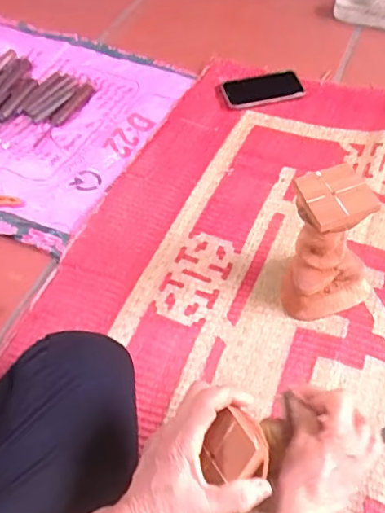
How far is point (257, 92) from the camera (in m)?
0.94
